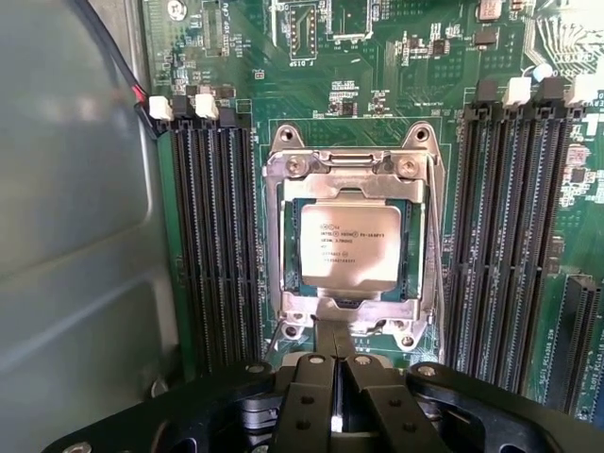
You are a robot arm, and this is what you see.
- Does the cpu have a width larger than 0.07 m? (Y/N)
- N
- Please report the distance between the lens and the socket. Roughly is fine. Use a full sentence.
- From the look of it, the socket is 0.15 m from the camera.
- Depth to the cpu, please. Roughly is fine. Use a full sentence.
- In this image, the depth of the cpu is roughly 0.16 m.
